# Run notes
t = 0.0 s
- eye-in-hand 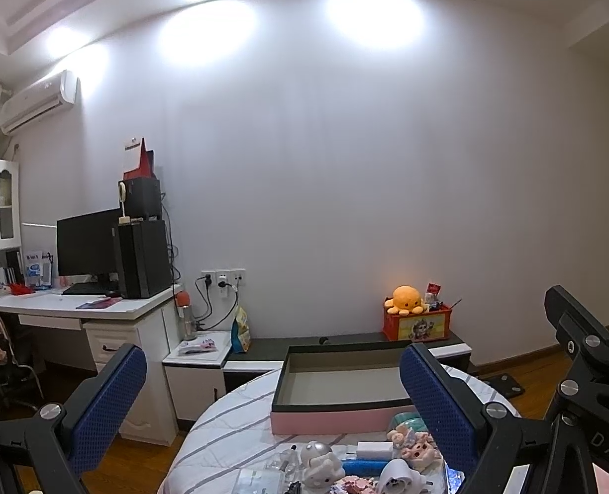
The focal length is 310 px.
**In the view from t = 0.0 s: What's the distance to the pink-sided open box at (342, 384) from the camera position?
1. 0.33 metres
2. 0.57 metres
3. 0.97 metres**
2

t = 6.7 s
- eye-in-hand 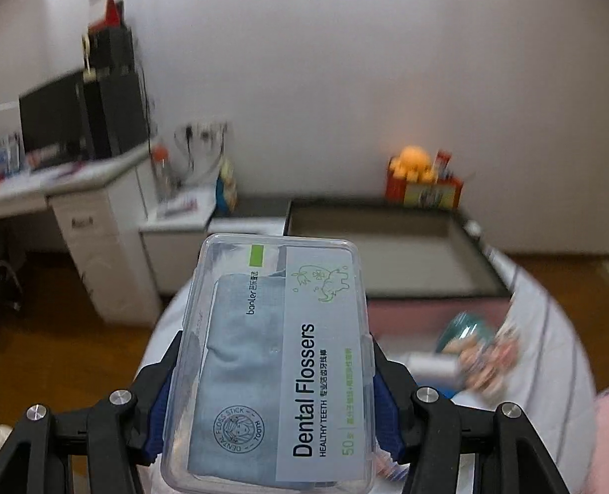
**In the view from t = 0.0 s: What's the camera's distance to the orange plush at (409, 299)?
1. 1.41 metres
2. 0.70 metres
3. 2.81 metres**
1

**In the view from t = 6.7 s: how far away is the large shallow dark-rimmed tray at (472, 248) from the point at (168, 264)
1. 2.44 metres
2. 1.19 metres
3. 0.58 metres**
2

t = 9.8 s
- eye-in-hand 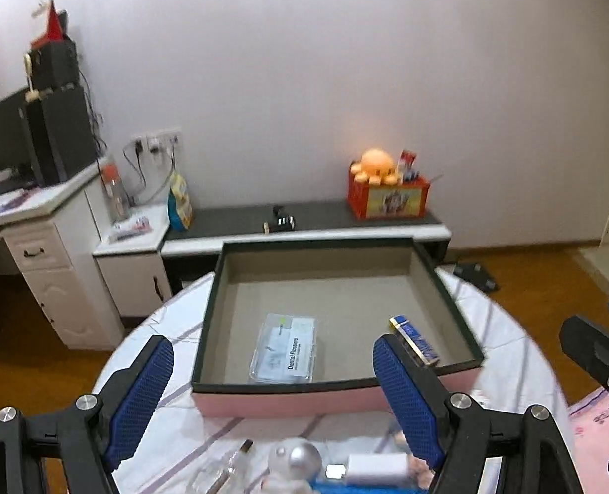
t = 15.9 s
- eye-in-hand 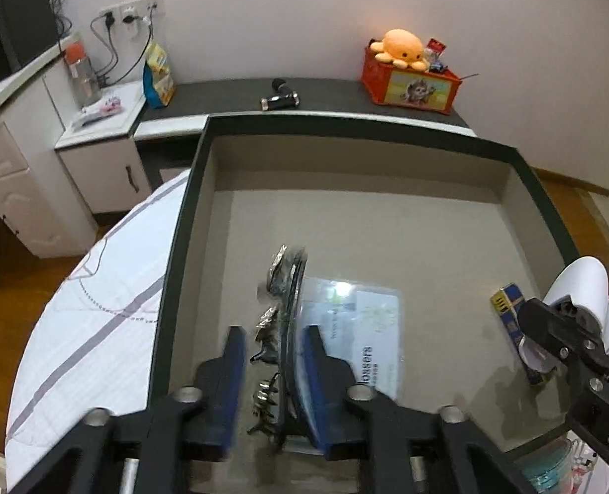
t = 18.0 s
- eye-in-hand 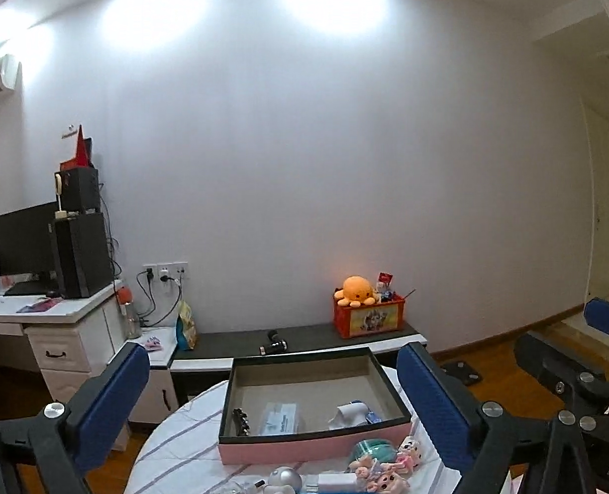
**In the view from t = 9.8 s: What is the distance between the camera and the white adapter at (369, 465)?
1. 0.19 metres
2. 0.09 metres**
1

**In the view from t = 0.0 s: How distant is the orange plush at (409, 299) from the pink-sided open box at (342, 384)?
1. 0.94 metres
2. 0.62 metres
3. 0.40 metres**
1

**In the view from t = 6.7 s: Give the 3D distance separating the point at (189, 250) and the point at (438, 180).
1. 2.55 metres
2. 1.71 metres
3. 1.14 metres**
3

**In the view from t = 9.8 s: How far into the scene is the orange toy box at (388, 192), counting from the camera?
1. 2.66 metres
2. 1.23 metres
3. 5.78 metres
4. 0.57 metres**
2

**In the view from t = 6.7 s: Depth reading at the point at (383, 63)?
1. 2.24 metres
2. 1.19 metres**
2

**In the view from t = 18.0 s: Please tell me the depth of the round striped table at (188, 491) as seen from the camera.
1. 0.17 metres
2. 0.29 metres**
2

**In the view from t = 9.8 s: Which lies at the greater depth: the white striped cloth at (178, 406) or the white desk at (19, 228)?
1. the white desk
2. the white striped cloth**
1

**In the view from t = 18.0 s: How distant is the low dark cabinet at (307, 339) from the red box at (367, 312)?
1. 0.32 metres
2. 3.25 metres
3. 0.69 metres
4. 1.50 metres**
1

